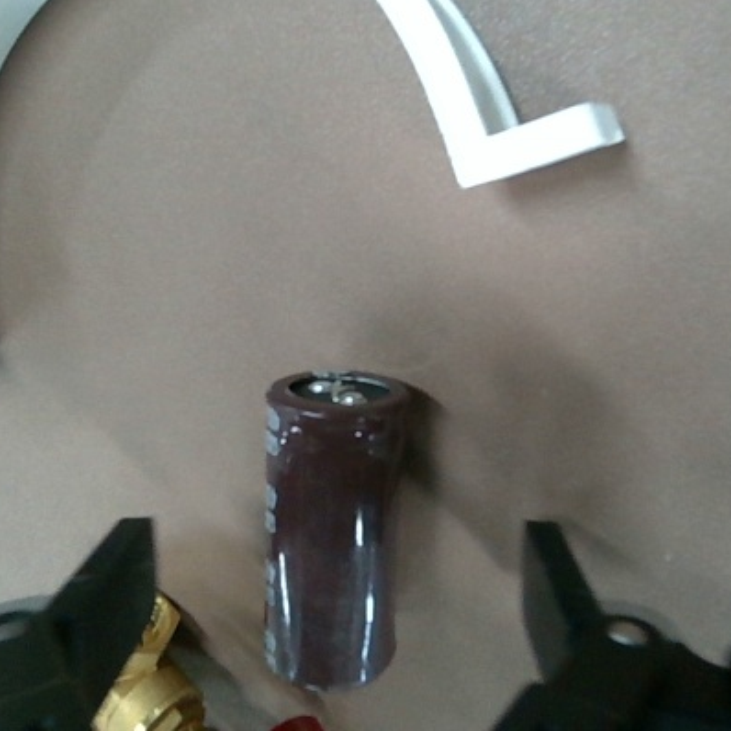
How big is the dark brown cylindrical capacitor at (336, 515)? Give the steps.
Actual size ≈ 6.5 cm
Endpoints: (335, 687), (338, 373)
Apparent size = √((338 - 335)² + (687 - 373)²) = 314 px
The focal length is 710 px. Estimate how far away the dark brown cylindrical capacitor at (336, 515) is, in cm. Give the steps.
Distance from the camera = focal length · actual size / apparent size = 710 · 6.5 / 314 = 14.7 cm
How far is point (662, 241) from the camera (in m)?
0.137
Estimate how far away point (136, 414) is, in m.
0.187
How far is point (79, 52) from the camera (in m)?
0.177
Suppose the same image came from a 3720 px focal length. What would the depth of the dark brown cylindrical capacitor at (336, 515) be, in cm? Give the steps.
Distance from the camera = focal length · actual size / apparent size = 3720 · 6.5 / 314 = 77.0 cm
